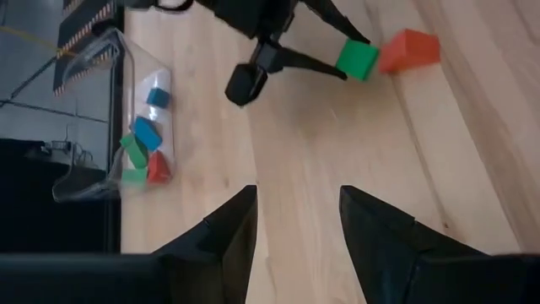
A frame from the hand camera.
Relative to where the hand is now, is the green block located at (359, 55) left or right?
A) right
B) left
A
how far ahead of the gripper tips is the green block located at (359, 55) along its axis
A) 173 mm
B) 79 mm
A
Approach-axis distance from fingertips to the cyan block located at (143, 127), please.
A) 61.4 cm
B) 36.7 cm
B
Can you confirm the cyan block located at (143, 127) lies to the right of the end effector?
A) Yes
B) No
B
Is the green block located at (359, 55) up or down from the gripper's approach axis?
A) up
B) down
A
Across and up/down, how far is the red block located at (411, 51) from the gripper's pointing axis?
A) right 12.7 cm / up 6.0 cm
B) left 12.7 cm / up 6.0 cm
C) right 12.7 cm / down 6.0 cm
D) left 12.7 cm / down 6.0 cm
A
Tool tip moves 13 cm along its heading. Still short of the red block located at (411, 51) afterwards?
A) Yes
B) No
A
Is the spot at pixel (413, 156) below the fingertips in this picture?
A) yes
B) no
B
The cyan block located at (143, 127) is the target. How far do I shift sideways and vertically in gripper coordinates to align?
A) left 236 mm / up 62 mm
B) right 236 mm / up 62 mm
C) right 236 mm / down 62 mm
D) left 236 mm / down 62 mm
D
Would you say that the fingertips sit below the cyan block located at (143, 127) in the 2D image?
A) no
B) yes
B
